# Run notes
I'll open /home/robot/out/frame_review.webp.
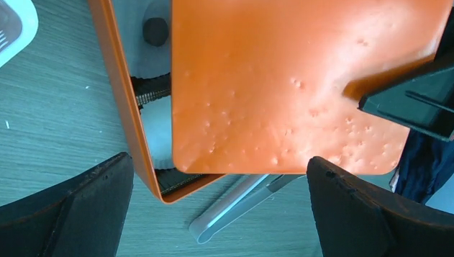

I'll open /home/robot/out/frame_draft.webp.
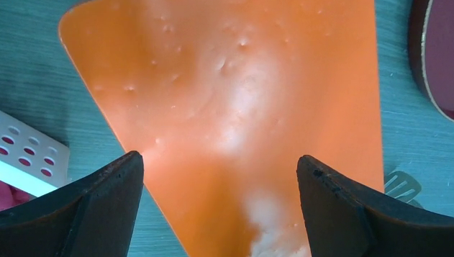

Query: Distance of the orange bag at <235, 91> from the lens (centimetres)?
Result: 21.1 centimeters.
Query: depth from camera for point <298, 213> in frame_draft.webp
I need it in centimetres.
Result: 27.9 centimeters.
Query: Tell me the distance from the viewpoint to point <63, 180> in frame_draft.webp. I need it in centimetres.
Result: 21.5 centimeters.
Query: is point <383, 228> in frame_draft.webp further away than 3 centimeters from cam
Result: Yep.
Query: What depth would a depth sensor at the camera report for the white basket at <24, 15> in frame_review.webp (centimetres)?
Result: 16.8 centimeters.
